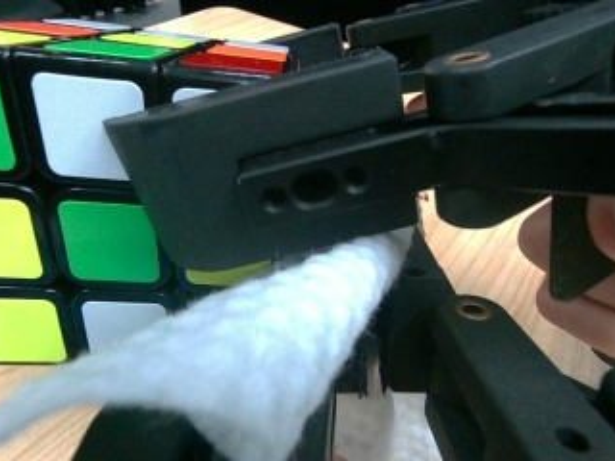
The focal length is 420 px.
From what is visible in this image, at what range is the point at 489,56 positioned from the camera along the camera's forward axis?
1.67 inches

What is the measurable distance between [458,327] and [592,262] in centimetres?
2.6

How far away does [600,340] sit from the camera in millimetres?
92

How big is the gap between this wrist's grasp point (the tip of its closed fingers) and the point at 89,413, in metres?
0.123

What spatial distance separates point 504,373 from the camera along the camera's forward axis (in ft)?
0.220

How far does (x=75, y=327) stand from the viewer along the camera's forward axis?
66mm

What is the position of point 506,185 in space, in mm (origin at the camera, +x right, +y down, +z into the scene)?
(20, -5, 42)

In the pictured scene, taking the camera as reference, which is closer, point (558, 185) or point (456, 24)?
point (558, 185)

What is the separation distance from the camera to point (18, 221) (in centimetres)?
5.7

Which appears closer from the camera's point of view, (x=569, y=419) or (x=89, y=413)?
(x=569, y=419)

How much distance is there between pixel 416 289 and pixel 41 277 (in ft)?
0.223

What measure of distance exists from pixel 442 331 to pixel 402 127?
5.0 centimetres

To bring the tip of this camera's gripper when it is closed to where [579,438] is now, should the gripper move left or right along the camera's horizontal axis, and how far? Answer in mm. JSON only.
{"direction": "right", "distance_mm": 23}

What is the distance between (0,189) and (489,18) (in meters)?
0.091

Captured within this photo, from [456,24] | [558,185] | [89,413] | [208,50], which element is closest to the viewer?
[558,185]

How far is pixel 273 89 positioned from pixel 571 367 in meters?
0.199

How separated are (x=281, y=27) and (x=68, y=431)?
425 millimetres

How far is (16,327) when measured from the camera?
0.065 metres

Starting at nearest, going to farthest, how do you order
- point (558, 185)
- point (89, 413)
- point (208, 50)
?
1. point (558, 185)
2. point (208, 50)
3. point (89, 413)

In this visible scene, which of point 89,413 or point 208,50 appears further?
point 89,413

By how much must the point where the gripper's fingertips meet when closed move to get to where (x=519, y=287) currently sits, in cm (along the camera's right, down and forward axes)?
(9.7, 2.2, 10.0)

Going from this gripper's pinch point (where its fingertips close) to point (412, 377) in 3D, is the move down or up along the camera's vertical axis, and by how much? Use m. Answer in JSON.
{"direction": "down", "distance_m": 0.027}

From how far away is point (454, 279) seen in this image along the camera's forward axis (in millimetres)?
214

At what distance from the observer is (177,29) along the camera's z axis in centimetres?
43.3

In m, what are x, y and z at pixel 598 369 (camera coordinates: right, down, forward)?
(0.130, 0.062, 0.180)

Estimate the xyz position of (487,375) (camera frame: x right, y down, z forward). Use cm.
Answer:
(2.9, 2.4, 6.6)

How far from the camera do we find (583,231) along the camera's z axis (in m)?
0.059
